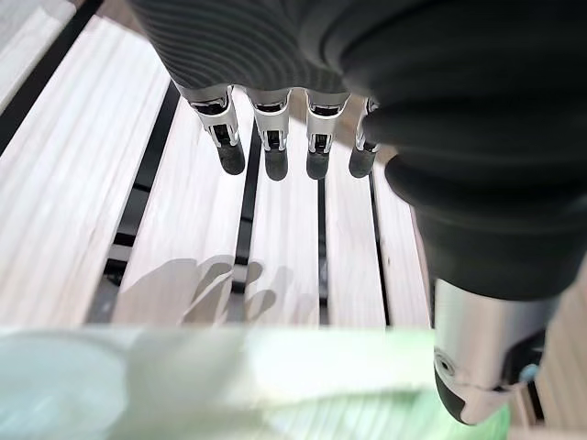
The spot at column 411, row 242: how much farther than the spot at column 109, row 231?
176mm behind.
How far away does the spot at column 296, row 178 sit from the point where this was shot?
Depth: 315mm.
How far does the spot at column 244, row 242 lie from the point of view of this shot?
Approximately 257mm.
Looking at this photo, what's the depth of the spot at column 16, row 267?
Approximately 169mm.
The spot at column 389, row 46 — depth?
It's roughly 52mm from the lens.
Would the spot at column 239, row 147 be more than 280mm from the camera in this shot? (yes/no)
No
